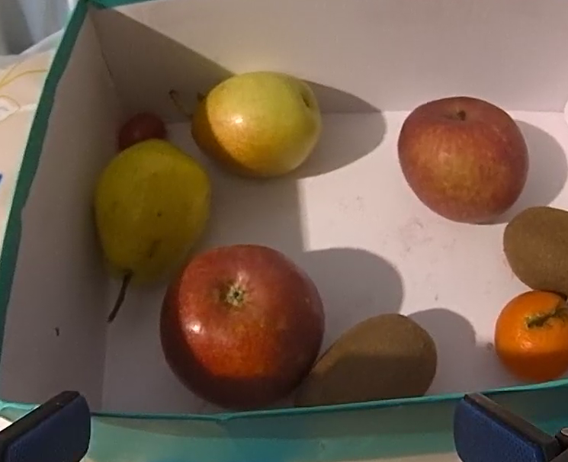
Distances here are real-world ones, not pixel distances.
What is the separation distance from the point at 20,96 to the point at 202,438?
30.6 centimetres

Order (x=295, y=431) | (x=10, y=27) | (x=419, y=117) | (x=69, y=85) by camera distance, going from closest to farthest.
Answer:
1. (x=295, y=431)
2. (x=69, y=85)
3. (x=419, y=117)
4. (x=10, y=27)

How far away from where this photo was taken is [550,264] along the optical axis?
0.25m

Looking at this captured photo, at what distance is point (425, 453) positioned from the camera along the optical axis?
0.769 feet

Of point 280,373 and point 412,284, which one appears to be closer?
point 280,373

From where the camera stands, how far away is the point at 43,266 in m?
0.21

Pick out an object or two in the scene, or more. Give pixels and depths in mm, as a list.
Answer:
- glossy red apple [242,325]: 217 mm
- smooth yellow pear [151,210]: 251 mm
- teal cardboard box [269,431]: 172 mm
- dimpled mandarin [536,334]: 230 mm
- fuzzy kiwi [372,363]: 226 mm

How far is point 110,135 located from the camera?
0.30 metres

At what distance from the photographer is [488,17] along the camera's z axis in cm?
27.6

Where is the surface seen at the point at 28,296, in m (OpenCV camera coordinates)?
(-0.094, 0.023, 0.194)

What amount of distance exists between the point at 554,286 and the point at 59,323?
0.23 meters

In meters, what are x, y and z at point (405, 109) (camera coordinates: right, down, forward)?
(0.074, -0.074, 0.338)

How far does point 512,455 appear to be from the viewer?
0.10 metres

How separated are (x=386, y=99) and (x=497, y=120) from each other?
8.3cm

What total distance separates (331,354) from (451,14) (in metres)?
0.18

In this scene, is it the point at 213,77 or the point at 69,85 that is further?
the point at 213,77

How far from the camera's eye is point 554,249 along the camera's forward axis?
9.90 inches

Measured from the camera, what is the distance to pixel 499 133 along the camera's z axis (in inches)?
10.13
